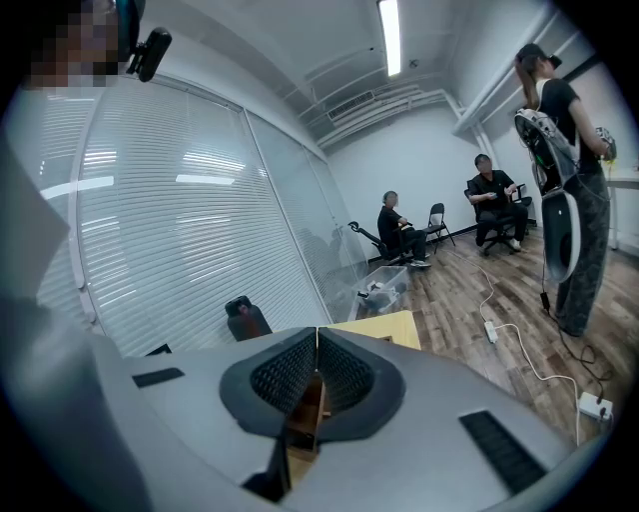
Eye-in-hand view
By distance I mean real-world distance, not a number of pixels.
Q: Point (198, 336) and point (345, 170): distance?
A: 3.15 m
Q: Using depth, how far is point (314, 122) from point (346, 229)?
A: 2.20 m
Q: From where the camera sits, does point (314, 122) lie nearer than point (198, 336)? Yes or no?
A: no
Q: Give an estimate of the distance between point (370, 131) and point (339, 124).
A: 0.62 m
Q: i need the depth for point (370, 131)
A: 2.36 m
Q: point (442, 275) further from lens than point (346, 229)
Yes or no?
A: no
